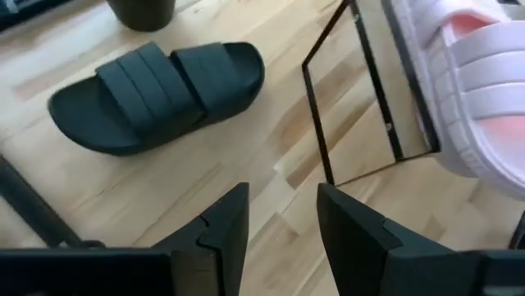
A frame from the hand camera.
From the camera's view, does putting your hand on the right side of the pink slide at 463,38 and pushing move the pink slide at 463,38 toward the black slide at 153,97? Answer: yes
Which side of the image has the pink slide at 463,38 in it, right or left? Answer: right
